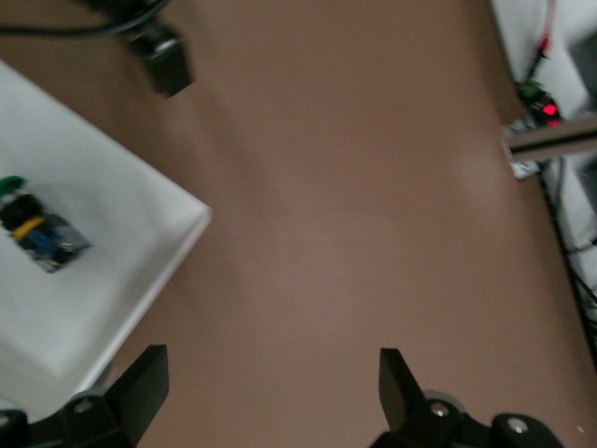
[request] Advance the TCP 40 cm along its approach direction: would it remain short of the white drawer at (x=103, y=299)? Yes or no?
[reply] no
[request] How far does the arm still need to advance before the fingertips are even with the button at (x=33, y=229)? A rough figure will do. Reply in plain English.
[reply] Only counting the approach direction, the button at (x=33, y=229) is forward of the fingertip plane by 11 cm.
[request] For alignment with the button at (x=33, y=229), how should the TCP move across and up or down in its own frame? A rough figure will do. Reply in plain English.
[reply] Aligning the claw with the button at (x=33, y=229) in the gripper frame takes 19 cm left and 4 cm up.
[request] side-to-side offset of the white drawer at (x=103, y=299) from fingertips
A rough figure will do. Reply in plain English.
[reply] The side-to-side move that centers the gripper on the white drawer at (x=103, y=299) is 17 cm left.
